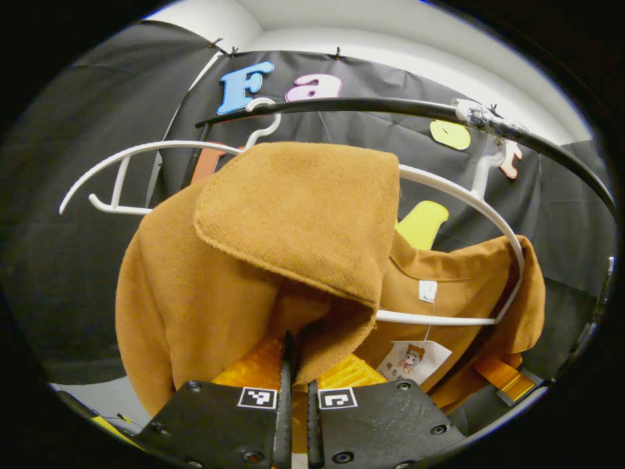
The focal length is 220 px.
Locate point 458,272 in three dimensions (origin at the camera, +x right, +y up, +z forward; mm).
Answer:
(106, -30, 125)

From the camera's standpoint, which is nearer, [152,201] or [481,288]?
[481,288]

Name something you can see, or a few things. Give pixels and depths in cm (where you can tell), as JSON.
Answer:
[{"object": "brown corduroy jacket", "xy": [303, 222], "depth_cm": 6.1}, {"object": "white plastic hanger", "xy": [462, 196]}, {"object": "black rail", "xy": [409, 109], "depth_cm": 11.8}, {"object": "paper tag", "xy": [412, 361], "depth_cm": 10.9}]

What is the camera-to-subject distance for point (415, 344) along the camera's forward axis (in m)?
0.113

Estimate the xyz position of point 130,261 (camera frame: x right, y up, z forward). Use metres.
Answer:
(-0.089, -0.014, 0.075)

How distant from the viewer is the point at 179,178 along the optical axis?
0.642 m

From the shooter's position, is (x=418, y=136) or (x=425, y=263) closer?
(x=425, y=263)

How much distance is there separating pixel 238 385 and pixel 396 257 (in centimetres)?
11.6

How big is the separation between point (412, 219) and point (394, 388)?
23.36 inches

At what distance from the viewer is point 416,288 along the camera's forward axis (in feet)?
0.405

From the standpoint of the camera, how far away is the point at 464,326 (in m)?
0.116

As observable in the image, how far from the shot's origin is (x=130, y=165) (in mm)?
512

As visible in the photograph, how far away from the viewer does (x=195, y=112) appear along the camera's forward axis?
2.055 feet

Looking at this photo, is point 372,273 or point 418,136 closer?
point 372,273

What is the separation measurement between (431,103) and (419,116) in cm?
1.6

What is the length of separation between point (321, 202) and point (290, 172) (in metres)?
0.016

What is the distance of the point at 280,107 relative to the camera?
18.3cm

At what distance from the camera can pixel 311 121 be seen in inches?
24.02
